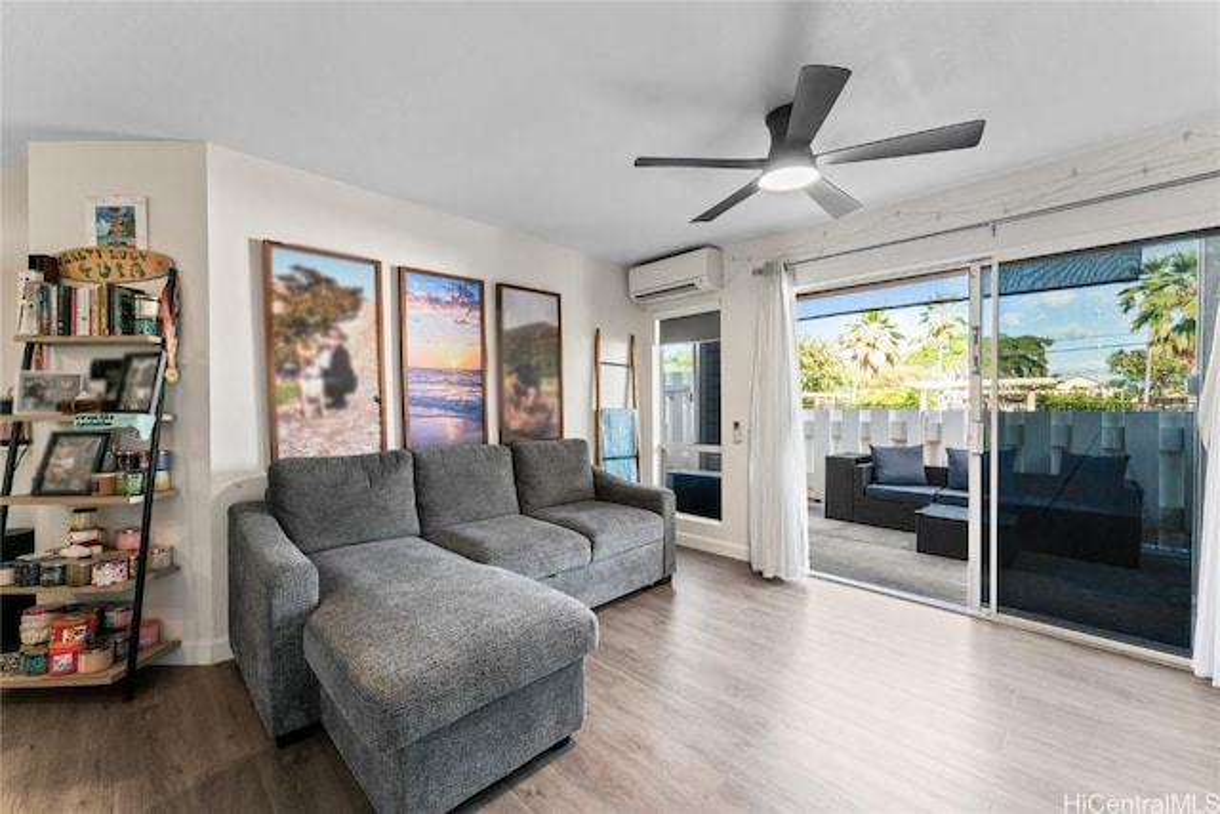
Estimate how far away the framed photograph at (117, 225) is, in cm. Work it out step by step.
Opposite edges: (87, 221), (148, 221)
Actual span ~ 28.3 cm
Apparent span = 148 - 87 = 61 px
Focal length ~ 490 px
Depth = focal length * actual span / apparent span = 490 * 28.3 / 61 = 227.3 cm
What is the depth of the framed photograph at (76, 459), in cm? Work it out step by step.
Opposite edges: (31, 494), (110, 431)
Actual span ~ 44.6 cm
Apparent span = sqrt((110 - 31)**2 + (494 - 431)**2) = 101 px
Depth = focal length * actual span / apparent span = 490 * 44.6 / 101 = 216.4 cm
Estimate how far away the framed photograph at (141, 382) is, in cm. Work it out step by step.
Opposite edges: (147, 351), (136, 412)
Actual span ~ 28.4 cm
Apparent span = sqrt((147 - 136)**2 + (412 - 351)**2) = 62 px
Depth = focal length * actual span / apparent span = 490 * 28.4 / 62 = 224.5 cm
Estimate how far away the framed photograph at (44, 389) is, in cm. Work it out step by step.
Opposite edges: (14, 390), (81, 393)
Actual span ~ 28.6 cm
Apparent span = sqrt((81 - 14)**2 + (393 - 390)**2) = 67 px
Depth = focal length * actual span / apparent span = 490 * 28.6 / 67 = 209.2 cm
